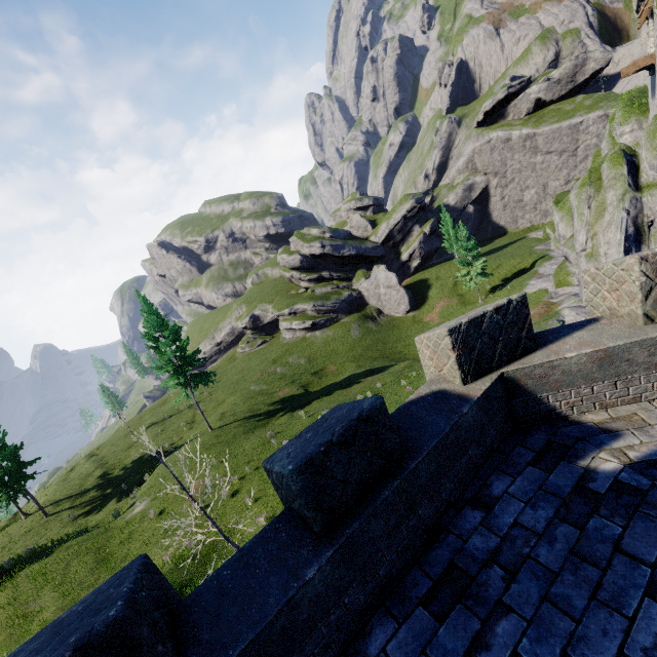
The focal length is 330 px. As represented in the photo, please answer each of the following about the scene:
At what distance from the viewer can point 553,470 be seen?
430 cm

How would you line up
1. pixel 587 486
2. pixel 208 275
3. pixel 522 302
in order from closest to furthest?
pixel 587 486
pixel 522 302
pixel 208 275

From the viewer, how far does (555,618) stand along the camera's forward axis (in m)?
3.01

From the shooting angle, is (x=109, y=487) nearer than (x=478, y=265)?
Yes

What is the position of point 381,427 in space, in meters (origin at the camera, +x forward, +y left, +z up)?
(3.76, -0.61, -1.13)

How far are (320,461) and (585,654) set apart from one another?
106 inches

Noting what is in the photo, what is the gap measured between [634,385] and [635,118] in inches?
1803

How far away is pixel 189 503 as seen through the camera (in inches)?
894

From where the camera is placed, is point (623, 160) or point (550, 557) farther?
point (623, 160)

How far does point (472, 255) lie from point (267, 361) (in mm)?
31940

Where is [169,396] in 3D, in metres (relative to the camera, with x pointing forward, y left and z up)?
(51.47, 24.85, -10.70)

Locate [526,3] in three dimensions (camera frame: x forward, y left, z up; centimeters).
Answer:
(6875, -4136, 6800)

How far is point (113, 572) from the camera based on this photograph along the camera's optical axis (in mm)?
19625

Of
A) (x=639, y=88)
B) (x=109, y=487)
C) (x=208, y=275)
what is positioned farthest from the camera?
(x=208, y=275)

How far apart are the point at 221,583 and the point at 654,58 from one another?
3673cm

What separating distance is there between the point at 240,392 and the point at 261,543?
40.8 metres

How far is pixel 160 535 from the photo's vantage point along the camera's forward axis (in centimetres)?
2092

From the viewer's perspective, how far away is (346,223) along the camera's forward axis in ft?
222

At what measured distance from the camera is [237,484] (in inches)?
900

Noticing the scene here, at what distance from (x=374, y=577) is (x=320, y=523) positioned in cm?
96

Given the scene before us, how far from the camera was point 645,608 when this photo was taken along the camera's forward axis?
286 centimetres

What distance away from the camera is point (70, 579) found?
2005 centimetres

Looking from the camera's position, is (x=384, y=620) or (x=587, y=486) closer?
(x=384, y=620)
